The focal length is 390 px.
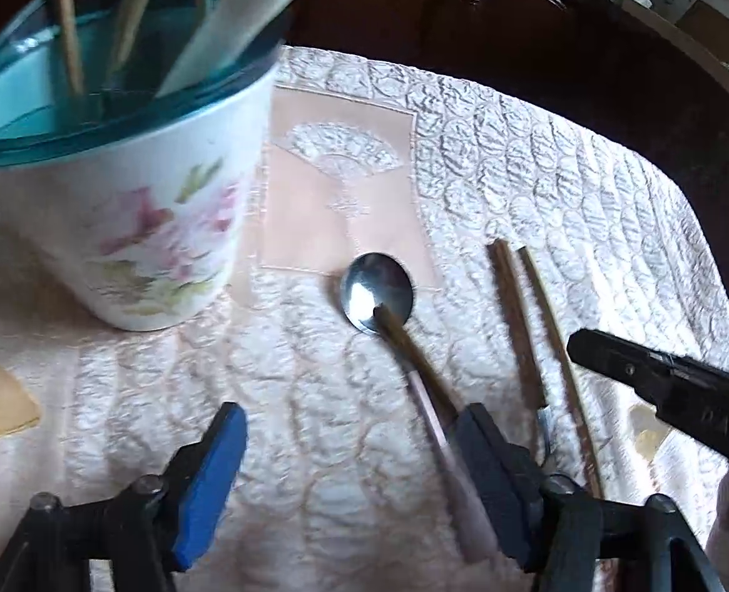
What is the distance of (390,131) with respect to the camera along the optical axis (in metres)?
0.245

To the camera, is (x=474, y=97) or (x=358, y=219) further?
(x=474, y=97)

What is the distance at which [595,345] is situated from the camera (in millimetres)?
161

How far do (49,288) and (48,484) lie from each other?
9.8cm

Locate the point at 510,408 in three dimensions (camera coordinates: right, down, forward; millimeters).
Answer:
(77, 58, 186)

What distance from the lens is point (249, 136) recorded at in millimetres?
108

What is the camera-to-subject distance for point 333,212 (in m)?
0.221

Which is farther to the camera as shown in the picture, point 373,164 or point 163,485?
point 373,164

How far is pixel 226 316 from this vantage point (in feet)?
0.566

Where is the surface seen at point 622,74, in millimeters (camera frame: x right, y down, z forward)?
(626, -538, 654)

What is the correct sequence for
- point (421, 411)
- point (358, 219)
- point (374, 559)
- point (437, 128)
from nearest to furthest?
point (374, 559)
point (421, 411)
point (358, 219)
point (437, 128)

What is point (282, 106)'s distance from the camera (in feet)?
0.738

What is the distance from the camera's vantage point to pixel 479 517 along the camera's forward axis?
15.2cm

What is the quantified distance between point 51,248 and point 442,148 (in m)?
0.243

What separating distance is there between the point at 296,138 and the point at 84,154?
18.0 centimetres

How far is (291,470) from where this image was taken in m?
0.144

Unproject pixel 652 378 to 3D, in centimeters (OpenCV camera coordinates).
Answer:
(12.3, 3.4, 12.8)

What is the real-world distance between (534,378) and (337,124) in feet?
0.652

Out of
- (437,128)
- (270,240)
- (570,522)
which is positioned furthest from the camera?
(437,128)

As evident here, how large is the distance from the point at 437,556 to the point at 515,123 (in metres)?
0.301

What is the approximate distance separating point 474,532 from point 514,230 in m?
0.203

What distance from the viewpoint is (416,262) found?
0.219 metres

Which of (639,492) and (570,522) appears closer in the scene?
(570,522)
